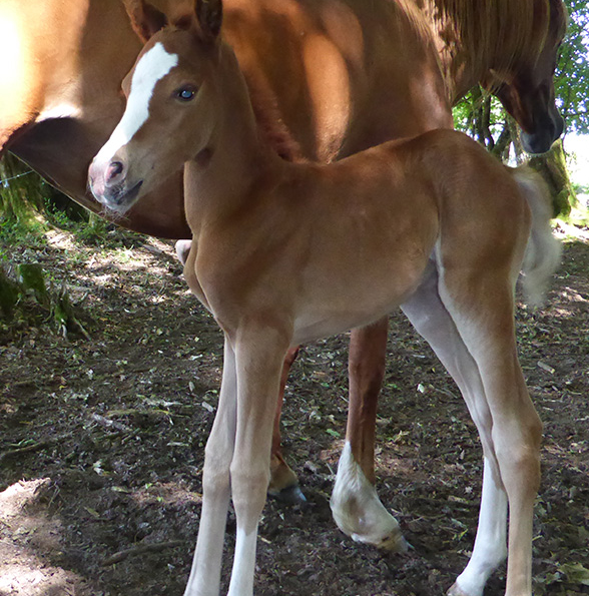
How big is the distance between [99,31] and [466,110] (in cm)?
1276

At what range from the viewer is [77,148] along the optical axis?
8.71 ft

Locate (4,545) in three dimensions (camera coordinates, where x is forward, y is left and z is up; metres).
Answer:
(2.85, 1.13, -0.97)

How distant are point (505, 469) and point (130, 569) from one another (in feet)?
4.67

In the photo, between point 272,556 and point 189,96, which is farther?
point 272,556

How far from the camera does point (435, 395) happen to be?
452cm

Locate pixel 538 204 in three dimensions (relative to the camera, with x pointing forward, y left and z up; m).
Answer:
(2.50, -0.88, 0.34)

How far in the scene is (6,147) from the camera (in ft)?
8.12

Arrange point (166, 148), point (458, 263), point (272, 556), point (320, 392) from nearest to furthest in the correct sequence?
1. point (166, 148)
2. point (458, 263)
3. point (272, 556)
4. point (320, 392)

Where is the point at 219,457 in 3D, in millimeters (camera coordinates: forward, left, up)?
(2276, 236, -507)

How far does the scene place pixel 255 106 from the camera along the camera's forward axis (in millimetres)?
2723

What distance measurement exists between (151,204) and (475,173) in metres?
1.24

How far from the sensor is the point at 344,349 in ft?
17.7

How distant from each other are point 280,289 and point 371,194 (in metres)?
0.44

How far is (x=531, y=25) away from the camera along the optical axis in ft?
11.9

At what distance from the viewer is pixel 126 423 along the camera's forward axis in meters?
3.90

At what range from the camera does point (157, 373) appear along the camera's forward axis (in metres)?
4.69

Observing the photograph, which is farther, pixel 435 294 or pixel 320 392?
pixel 320 392

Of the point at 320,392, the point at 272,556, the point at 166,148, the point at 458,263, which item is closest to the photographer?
the point at 166,148

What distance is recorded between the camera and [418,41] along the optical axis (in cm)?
318

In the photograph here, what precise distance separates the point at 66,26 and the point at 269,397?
1.45m

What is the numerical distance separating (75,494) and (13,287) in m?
2.56

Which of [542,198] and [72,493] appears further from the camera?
[72,493]
